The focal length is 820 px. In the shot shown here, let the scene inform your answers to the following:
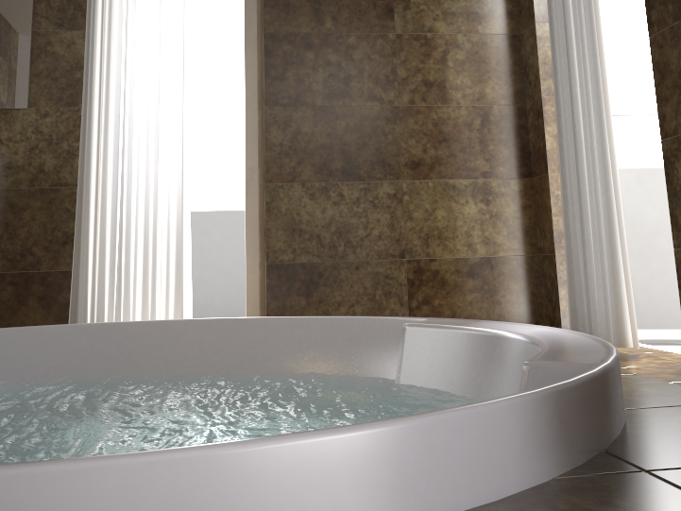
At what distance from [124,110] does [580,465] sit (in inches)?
120

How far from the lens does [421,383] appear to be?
6.18 ft

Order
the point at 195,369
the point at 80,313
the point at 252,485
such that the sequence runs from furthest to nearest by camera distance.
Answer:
the point at 80,313, the point at 195,369, the point at 252,485

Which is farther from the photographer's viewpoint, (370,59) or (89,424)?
(370,59)

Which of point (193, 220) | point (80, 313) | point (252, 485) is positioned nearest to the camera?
point (252, 485)

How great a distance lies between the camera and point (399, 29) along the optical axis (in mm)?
3823

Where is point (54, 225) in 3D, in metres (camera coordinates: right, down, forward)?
(-1.24, -0.14, 3.61)

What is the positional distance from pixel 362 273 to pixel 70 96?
60.5 inches

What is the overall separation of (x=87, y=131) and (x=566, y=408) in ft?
10.0

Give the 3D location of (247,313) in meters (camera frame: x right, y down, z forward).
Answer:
(-0.42, 0.25, 3.82)

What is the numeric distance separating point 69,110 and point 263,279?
3.82 feet

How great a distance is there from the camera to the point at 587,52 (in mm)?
3128

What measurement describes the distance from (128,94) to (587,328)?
218 cm

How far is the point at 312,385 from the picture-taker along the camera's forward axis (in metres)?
1.95

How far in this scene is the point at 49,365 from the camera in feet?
7.27

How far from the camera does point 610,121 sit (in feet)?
9.84

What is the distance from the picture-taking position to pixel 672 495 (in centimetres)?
83

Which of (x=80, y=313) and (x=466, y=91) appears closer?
(x=80, y=313)

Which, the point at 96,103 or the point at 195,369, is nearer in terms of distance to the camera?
the point at 195,369

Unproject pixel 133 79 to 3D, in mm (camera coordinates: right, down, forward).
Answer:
(-938, -786, 3625)

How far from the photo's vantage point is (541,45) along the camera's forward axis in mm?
3706

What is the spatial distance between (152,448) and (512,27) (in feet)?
10.3

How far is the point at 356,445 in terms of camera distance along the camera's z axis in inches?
29.0
